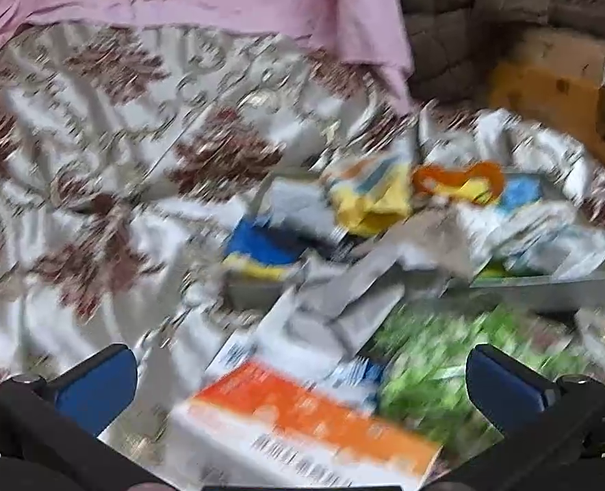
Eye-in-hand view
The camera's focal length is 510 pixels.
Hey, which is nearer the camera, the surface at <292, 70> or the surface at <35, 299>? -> The surface at <35, 299>
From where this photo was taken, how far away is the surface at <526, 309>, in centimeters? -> 40.0 centimeters
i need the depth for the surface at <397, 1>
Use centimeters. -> 86.6 centimeters
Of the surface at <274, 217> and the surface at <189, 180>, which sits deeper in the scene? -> The surface at <189, 180>
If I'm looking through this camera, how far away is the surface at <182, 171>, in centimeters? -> 60.5 centimeters
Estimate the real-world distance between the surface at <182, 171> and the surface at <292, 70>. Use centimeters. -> 27.0 centimeters
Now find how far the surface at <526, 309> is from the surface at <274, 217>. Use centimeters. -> 25.6 centimeters
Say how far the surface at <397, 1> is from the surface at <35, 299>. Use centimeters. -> 81.0 centimeters
